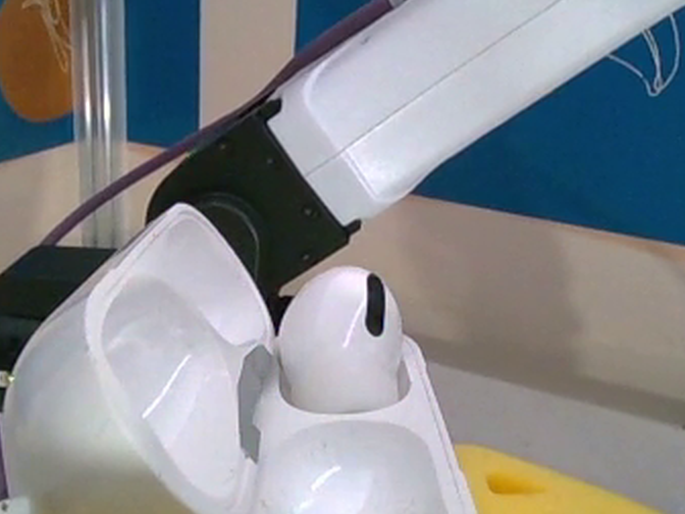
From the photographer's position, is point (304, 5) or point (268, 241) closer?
point (268, 241)

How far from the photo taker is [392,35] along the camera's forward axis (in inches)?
10.47

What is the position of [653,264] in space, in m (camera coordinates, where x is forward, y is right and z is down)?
(0.693, 0.268, 0.006)

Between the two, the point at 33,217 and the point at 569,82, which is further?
the point at 33,217

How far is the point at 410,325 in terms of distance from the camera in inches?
32.08

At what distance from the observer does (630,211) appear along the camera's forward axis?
686 mm

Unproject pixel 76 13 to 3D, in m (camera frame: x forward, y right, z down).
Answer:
(0.833, -0.284, -0.259)

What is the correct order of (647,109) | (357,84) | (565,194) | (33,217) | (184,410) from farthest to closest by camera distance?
(33,217)
(565,194)
(647,109)
(357,84)
(184,410)

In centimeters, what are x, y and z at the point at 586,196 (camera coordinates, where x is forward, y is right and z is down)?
(69.9, 21.3, -5.3)

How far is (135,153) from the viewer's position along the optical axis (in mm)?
901

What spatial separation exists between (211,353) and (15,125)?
80.4cm

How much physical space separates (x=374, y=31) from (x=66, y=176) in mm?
689

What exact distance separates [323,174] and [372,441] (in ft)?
0.68

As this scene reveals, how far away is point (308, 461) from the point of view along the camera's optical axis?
0.07m

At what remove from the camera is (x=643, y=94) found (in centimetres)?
65.1

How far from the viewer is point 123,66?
34.17 inches

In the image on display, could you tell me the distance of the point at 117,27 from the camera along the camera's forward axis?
2.785ft

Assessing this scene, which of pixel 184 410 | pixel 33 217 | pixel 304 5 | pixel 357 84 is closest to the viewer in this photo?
pixel 184 410

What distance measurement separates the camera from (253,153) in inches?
10.90

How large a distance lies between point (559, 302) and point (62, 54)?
56.8cm

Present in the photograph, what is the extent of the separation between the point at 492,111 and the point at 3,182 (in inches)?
25.99

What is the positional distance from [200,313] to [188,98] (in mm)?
795

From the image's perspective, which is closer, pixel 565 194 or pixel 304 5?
pixel 565 194
